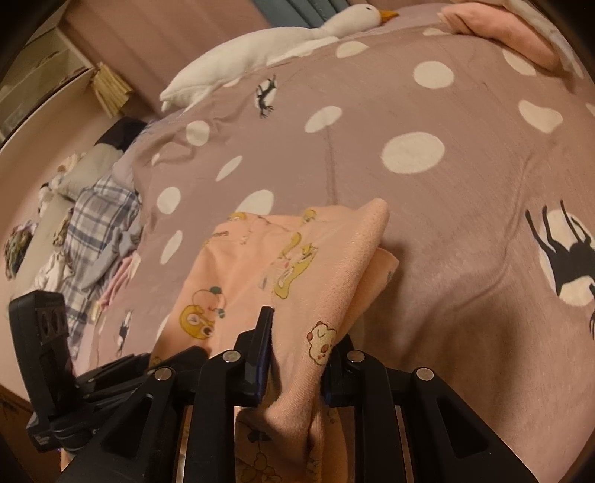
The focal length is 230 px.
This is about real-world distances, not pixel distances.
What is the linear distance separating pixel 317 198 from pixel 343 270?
0.507 feet

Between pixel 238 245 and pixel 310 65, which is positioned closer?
pixel 238 245

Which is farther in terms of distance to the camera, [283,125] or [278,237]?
[283,125]

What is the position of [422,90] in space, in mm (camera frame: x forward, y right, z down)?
(225, 175, -232)

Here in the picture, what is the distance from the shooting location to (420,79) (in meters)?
0.231

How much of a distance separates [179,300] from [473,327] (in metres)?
0.221

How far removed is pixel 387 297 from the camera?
0.136 m

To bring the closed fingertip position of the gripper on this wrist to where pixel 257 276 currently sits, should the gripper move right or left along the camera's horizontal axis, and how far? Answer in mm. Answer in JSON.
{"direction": "left", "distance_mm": 33}

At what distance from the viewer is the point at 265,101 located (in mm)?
392

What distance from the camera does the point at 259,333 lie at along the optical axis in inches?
3.66

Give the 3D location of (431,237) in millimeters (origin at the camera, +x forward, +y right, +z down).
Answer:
(139, 92, -13)

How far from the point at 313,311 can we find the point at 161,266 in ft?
1.223

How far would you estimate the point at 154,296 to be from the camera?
0.316 meters

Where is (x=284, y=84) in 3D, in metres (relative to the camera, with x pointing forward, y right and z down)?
(0.361, -0.026, -0.339)

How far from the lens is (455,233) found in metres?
0.129

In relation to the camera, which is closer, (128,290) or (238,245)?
(238,245)

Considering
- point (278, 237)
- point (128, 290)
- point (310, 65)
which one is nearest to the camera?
point (278, 237)

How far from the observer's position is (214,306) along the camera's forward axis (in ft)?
0.599

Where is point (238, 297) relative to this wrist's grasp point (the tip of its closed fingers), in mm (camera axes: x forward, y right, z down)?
(50, -49, -3)

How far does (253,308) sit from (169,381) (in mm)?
92

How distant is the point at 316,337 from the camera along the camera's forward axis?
74mm

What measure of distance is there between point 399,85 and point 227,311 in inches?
14.67

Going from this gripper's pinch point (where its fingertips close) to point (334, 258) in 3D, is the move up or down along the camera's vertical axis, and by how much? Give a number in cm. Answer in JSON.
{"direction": "up", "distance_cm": 3.5}

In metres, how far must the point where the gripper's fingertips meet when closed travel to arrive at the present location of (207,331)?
0.089

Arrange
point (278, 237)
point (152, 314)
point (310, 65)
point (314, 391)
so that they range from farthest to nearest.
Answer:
1. point (310, 65)
2. point (152, 314)
3. point (278, 237)
4. point (314, 391)

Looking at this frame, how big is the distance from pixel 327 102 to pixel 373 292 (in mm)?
356

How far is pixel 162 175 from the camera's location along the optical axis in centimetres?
49.8
